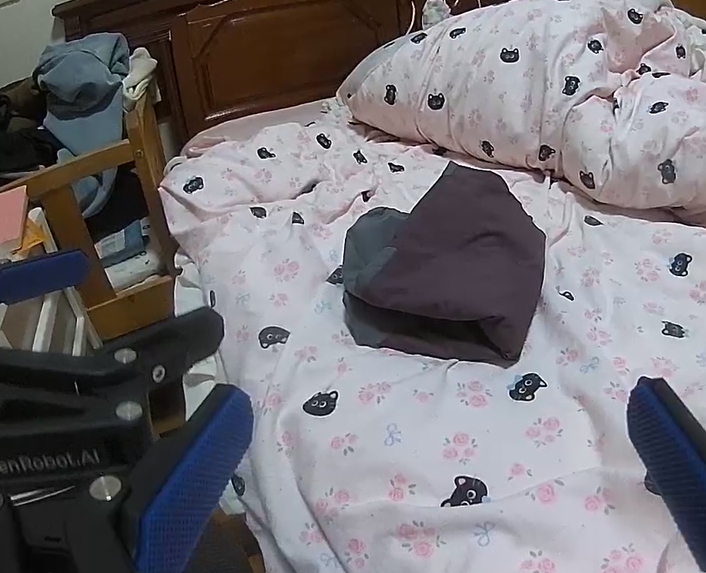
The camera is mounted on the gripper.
> Of the garment at [444, 284] and the wooden chair at [70, 228], which is a longer way from the camera?
The wooden chair.
> For this image, determine the depth of the surface at [358, 203]. Measure in cm.
About 64.3 centimetres.
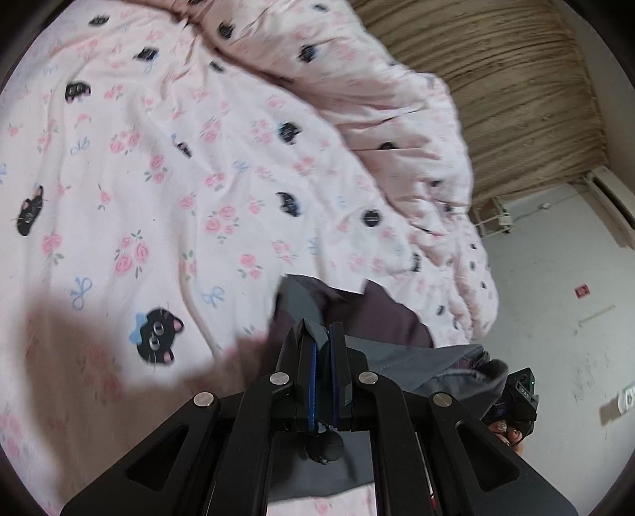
> Of the pink sheet at [139, 190] and the surface at [337, 77], which is a longer way from the camera?
The surface at [337, 77].
> For this image, determine the depth of the surface at [470, 87]. Measure in cm.
About 119.8 centimetres.
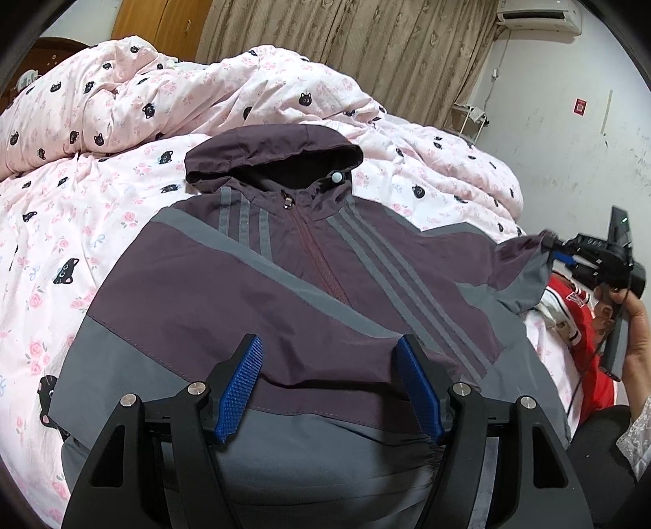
> Of the hood at [268, 156] and the surface at [390, 142], which is a longer way from the camera?
The surface at [390, 142].
> For this image, determine the depth of the surface at [278, 320]. Measure in cm.
About 13.2 centimetres.
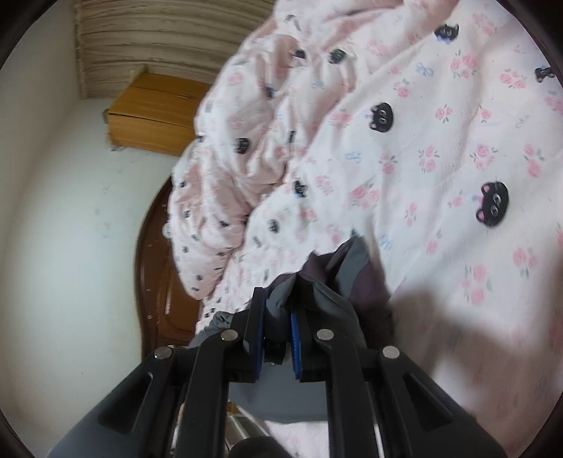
> Of the dark wooden bed board at [158, 274] and the surface at [330, 144], which is a longer way from the camera?
The dark wooden bed board at [158, 274].
> For this image, determine the depth of the wooden cabinet at [151, 112]. Measure in cm.
About 135.5 centimetres.
